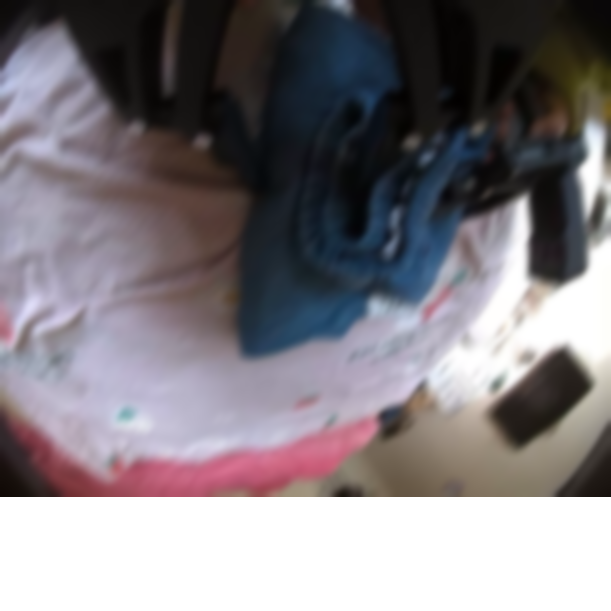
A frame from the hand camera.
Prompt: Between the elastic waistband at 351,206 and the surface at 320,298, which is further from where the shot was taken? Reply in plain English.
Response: When the surface at 320,298 and the elastic waistband at 351,206 are compared by camera distance, the farther is the surface at 320,298.

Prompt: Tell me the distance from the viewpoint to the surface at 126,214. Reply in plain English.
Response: The distance from the camera to the surface at 126,214 is 9 centimeters.

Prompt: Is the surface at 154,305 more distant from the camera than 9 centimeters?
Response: Yep.

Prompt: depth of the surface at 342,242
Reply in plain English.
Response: The surface at 342,242 lies at roughly 11 centimeters from the camera.

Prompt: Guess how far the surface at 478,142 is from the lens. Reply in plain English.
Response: The z-distance from the camera to the surface at 478,142 is 13 centimeters.

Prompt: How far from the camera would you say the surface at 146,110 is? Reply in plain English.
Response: Along the camera's viewing axis, the surface at 146,110 is 5 centimeters out.

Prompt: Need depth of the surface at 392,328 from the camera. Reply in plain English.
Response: The surface at 392,328 appears at a camera distance of 31 centimeters.

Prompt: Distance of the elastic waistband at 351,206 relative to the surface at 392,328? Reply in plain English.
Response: The vector from the surface at 392,328 to the elastic waistband at 351,206 has a length of 26 centimeters.

